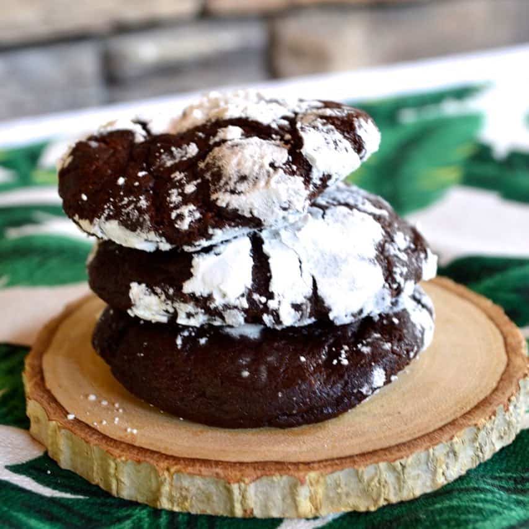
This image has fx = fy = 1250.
What is the real-world size of the middle cookie seen at (276,270) at its longest, in centimeters? Answer: About 7.4 centimetres
How long do you think the bottom cookie seen at (262,364) is, in centimeters? Answer: About 7.1 centimetres
The bottom cookie seen at (262,364) is how far from the camera, in centimeters? Answer: About 27.7 centimetres
